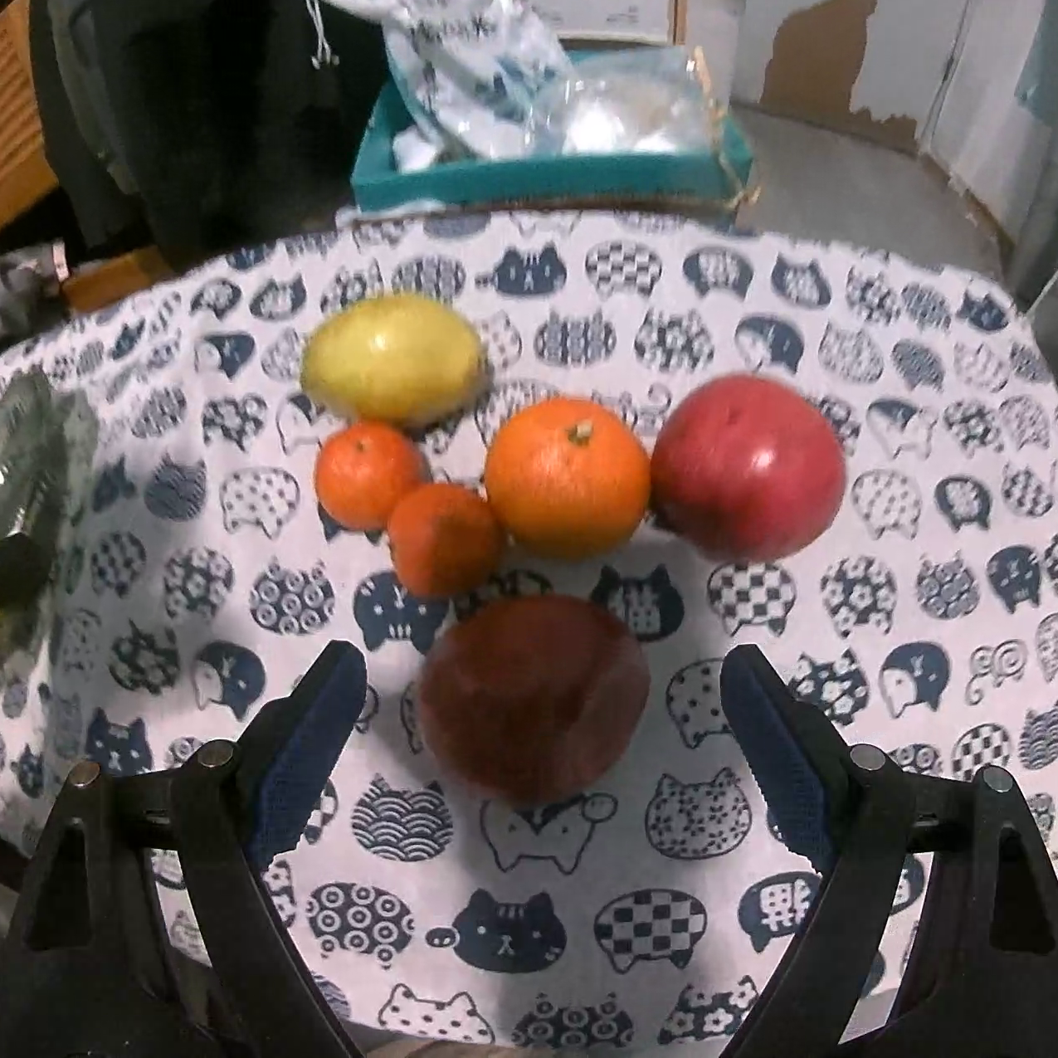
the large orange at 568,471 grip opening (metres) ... 0.057
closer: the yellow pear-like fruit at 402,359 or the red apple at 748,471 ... red apple
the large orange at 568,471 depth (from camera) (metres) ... 0.171
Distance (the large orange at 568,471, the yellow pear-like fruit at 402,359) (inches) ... 3.1
